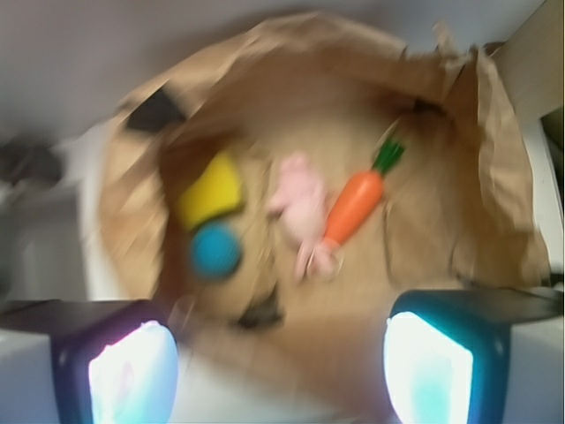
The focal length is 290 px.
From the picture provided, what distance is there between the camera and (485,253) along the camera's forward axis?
21.1cm

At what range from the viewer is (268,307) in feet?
0.81

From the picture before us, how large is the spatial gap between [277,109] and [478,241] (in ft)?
0.65

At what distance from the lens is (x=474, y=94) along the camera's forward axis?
0.529 ft

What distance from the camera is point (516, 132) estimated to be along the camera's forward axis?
0.15 m

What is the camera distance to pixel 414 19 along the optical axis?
206mm

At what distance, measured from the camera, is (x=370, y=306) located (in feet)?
0.81

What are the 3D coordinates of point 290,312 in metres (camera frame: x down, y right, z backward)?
(0.082, 0.019, -0.248)

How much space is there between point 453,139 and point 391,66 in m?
0.10

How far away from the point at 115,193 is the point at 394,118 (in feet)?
0.77

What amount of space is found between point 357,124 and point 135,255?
0.21 meters

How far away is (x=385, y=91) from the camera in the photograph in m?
0.25

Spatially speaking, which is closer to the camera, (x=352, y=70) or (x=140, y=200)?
(x=140, y=200)

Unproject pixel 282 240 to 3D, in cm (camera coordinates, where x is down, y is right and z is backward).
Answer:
(2.1, 1.2, -25.0)

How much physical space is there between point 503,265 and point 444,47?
0.465 ft

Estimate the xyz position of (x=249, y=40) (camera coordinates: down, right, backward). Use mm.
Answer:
(-104, -11, -168)

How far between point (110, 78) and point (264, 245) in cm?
18.3

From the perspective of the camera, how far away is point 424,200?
0.25 metres

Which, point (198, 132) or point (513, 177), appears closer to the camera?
point (513, 177)

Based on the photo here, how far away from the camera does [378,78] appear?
207mm
